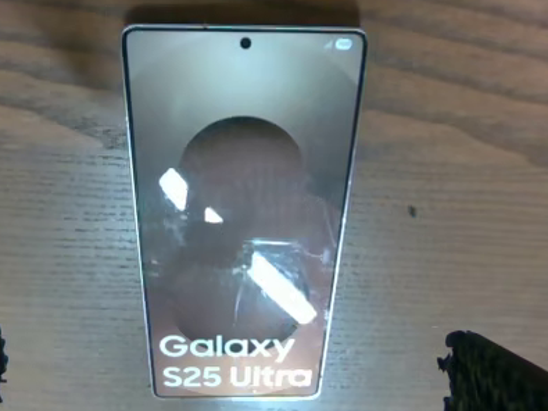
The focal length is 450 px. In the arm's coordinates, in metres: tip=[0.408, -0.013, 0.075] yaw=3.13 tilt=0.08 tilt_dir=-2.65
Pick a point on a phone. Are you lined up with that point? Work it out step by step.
Phone: at (242, 93)
Spot straight below the gripper: (218, 204)
Error right in the image ≈ 0.008 m
Error up in the image ≈ 0.040 m
Image right, in the arm's axes = (cos(yaw), sin(yaw)) = (cos(3.13), sin(3.13)) = (-1.000, 0.012)
Image up, in the arm's axes = (-sin(yaw), cos(yaw)) = (-0.012, -1.000)
Move = error right * image right + error up * image up = 0.008 * (-1.000, 0.012) + 0.040 * (-0.012, -1.000) = (-0.008, -0.040) m
Target = tip + move = (0.408, -0.013) + (-0.008, -0.040) = (0.400, -0.053) m
Distance to move = sqrt((-0.008)^2 + (-0.040)^2) = 0.041 m
Lined up (within 0.02 m)? 0.041 >= 0.02, so no
